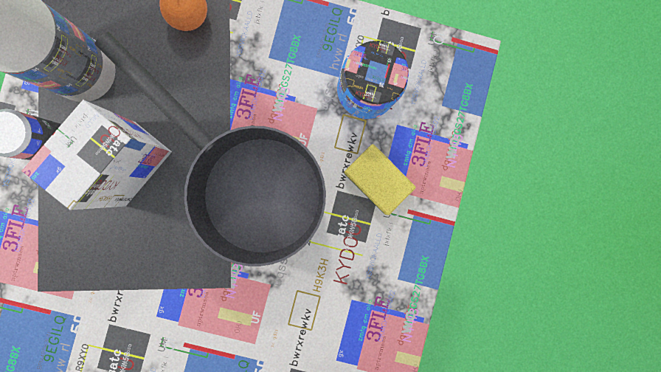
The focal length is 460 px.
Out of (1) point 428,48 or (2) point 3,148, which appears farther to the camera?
(1) point 428,48

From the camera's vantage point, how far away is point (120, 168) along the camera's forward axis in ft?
1.721

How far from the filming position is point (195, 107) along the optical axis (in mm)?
646

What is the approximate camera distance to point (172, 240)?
64.0 cm

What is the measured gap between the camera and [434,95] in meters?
0.666

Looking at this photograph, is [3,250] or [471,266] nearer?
[3,250]

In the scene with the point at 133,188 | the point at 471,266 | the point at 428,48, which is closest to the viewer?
the point at 133,188

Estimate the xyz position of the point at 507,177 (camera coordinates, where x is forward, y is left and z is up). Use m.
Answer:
(1.298, -0.499, 0.024)

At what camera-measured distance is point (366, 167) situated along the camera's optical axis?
632 mm

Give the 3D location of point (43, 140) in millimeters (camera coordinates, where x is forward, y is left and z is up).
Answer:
(530, 332, 52)

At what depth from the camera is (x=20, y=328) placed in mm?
627

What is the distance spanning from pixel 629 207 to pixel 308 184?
1.114 meters

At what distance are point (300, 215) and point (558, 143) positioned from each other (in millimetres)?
971

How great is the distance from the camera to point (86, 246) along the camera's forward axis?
0.634 m

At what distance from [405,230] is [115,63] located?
43.0 centimetres

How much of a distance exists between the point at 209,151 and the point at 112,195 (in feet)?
0.425

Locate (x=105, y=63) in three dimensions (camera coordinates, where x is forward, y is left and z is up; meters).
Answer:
(0.610, 0.298, 0.162)

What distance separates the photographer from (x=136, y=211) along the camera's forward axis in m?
0.638

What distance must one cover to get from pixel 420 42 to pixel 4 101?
23.11 inches

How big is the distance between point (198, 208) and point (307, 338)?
0.237m

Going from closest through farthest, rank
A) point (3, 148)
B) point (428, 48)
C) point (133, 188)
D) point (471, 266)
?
point (3, 148)
point (133, 188)
point (428, 48)
point (471, 266)

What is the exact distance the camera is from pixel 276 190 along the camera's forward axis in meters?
0.646
